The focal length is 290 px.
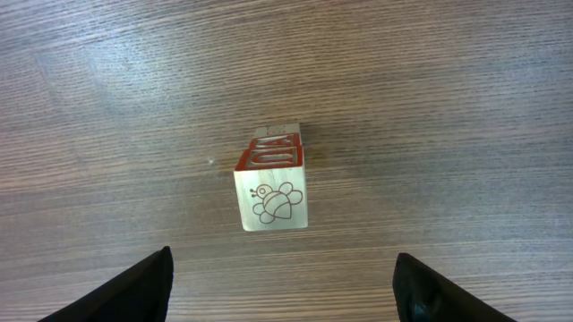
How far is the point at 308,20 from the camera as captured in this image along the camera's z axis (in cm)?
18.3

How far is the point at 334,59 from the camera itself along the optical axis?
19.1 cm

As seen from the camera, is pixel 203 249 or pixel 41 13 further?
pixel 203 249

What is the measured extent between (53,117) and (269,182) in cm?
18.9

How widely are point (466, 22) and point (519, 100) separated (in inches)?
2.64

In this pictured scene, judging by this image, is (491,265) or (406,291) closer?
(406,291)

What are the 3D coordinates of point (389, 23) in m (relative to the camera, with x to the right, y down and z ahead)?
(0.067, -0.086, 0.182)

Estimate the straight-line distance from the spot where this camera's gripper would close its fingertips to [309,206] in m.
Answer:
0.14

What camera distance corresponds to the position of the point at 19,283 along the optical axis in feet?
0.89

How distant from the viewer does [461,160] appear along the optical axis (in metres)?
0.21

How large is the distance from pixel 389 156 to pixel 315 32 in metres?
0.10

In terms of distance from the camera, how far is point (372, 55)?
189 millimetres

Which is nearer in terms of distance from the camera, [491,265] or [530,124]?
[530,124]

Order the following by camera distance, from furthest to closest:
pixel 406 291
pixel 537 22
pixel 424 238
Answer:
pixel 424 238 → pixel 537 22 → pixel 406 291

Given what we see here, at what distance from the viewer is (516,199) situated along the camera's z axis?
0.729ft

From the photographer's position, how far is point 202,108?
0.21 meters

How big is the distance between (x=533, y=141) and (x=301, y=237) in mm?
185

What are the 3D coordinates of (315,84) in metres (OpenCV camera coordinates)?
(0.022, -0.051, 0.197)

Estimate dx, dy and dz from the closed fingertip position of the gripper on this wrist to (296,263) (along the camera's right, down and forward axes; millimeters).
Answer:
(11, 54, 156)

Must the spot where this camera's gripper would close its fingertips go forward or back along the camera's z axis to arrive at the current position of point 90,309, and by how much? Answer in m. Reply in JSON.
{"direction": "back", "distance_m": 0.035}

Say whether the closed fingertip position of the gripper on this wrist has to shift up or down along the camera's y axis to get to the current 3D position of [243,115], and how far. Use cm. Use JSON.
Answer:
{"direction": "up", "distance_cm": 6.6}

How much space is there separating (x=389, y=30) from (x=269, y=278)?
0.22 metres

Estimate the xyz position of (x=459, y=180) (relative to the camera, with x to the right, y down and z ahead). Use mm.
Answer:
(133, 15, 218)

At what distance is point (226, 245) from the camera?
24.6cm

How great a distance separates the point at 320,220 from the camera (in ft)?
0.77

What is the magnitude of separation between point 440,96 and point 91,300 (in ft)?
0.70

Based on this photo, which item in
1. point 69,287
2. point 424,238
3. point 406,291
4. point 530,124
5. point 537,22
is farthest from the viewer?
point 69,287
